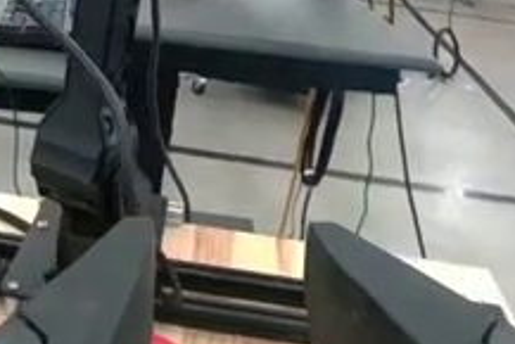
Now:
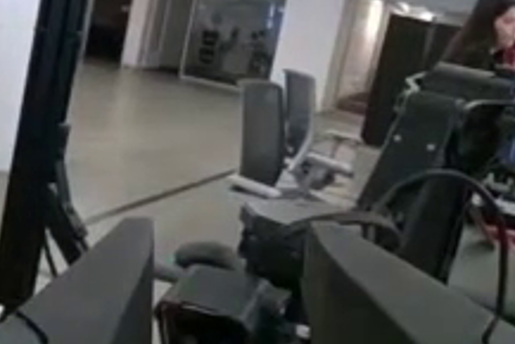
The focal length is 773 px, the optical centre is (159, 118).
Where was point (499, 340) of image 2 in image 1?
on the gripper
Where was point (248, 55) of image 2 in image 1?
out of view
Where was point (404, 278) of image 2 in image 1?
on the gripper
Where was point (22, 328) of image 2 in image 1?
on the gripper
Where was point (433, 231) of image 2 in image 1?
out of view
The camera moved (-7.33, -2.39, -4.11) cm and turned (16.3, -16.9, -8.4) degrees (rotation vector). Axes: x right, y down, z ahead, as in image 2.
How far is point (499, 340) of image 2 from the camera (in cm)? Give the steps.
In image 1: it moves with the camera, so can't triangulate
Depth by eye: about 6.9 cm
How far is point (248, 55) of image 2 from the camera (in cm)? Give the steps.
In image 1: out of view, so can't triangulate
Depth by eye: about 552.4 cm
